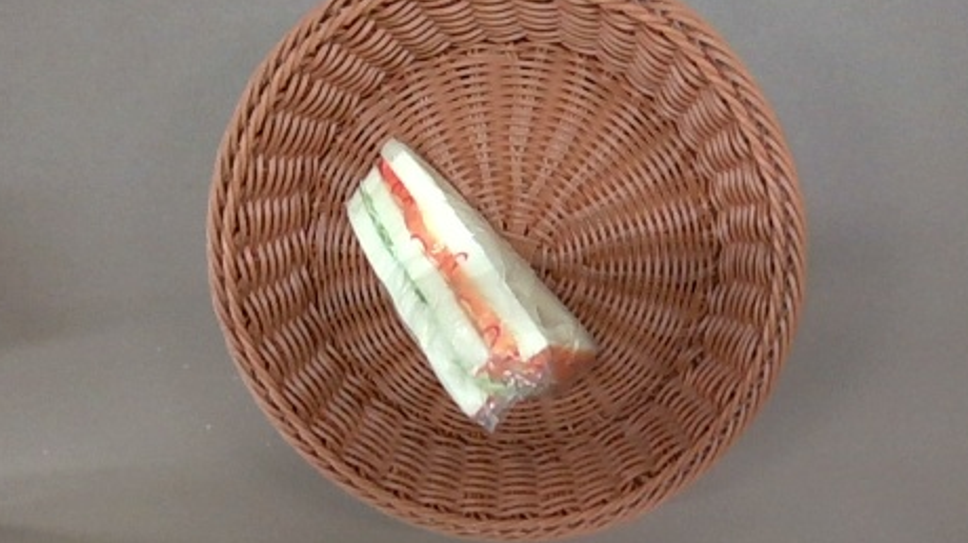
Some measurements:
**Question:** Suppose the round reddish-brown wicker basket @ <710, 125> exactly fills one box and the sandwich exactly fills another. Which box holds the round reddish-brown wicker basket @ <710, 125>, the bigger box or the smaller box?
**Answer:** The bigger box

**Question:** Suppose the picture is rotated 270 degrees counterclockwise. Is the round reddish-brown wicker basket @ <710, 125> then in the top or bottom half?
**Answer:** Bottom

**Question:** When resizing the outline of the sandwich to match the round reddish-brown wicker basket @ <710, 125>, would a scale factor above 1 be an error?
**Answer:** No

